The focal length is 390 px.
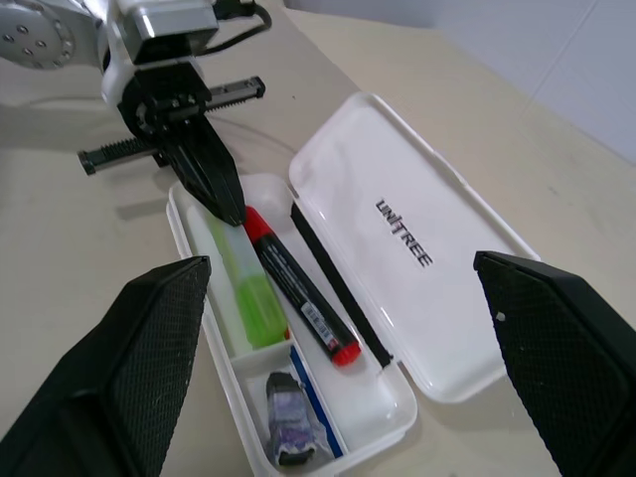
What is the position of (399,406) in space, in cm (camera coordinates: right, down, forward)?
(5.0, 9.7, 22.3)

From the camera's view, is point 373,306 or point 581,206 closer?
point 373,306

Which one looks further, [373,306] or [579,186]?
[579,186]

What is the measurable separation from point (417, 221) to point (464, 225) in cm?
3.1

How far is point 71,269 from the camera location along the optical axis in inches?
9.47

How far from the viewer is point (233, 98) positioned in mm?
274

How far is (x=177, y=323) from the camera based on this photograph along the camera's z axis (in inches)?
3.13

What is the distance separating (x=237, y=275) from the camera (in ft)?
0.78

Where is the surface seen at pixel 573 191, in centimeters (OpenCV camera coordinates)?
(34.2, -6.1, 50.8)

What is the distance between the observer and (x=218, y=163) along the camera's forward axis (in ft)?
0.82

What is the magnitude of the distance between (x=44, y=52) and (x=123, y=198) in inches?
4.38

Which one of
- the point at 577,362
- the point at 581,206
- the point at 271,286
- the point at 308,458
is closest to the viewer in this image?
the point at 577,362

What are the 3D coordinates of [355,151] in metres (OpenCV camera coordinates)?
(0.033, -0.067, 0.304)

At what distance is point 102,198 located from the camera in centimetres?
28.8

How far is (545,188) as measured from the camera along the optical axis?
494 millimetres

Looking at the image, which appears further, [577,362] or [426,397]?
[426,397]

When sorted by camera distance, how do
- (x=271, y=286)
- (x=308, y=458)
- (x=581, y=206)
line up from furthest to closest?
(x=581, y=206) > (x=271, y=286) > (x=308, y=458)

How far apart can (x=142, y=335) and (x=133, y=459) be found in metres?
0.02

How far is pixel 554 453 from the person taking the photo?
70 mm

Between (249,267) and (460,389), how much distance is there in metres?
0.14

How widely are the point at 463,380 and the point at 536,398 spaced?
0.17 metres

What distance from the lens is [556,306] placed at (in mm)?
70

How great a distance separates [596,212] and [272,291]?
1.483 ft
